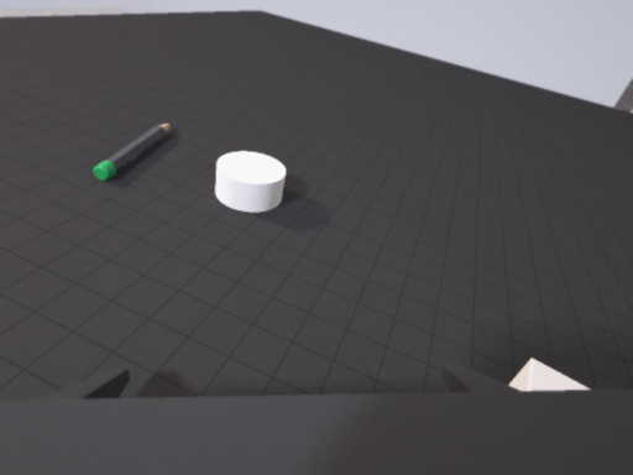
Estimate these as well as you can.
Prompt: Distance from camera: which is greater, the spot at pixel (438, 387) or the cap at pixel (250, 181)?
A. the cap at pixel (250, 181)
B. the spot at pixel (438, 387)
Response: A

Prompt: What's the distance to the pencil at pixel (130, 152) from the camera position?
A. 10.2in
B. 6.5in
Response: A

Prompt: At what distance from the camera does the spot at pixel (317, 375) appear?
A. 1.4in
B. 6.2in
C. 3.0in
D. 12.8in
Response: B

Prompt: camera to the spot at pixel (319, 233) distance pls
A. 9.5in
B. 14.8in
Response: A

